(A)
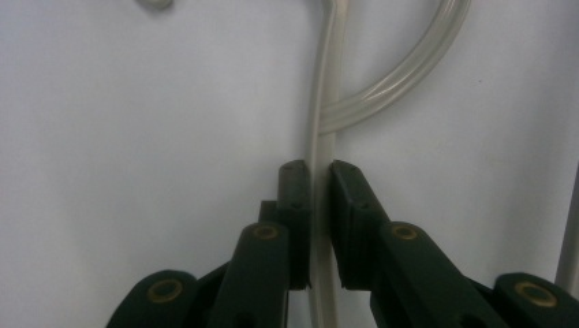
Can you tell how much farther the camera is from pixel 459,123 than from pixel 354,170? 2.6 cm
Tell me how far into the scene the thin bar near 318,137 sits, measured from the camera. 9.2 cm
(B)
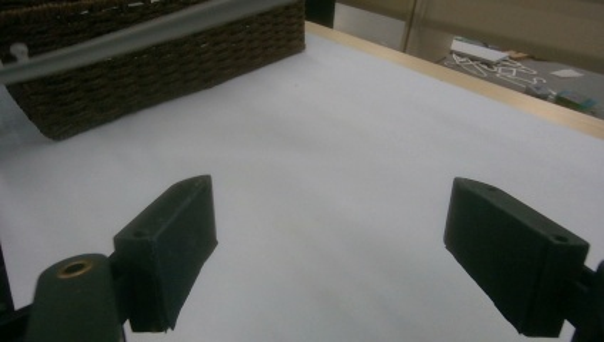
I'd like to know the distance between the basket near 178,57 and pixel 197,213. 34.6 cm
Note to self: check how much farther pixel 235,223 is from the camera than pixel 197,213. 16.3 cm
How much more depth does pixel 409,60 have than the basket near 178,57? 15.3 cm
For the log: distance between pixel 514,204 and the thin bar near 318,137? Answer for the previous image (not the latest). 8.3 cm
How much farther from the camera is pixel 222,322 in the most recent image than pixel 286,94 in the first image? 7.7 cm
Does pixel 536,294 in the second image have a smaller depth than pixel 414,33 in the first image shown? yep
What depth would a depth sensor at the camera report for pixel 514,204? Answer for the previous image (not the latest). 11.2 cm
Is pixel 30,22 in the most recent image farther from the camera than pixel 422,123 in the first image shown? yep
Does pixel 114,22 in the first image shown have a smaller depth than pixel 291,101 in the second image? yep
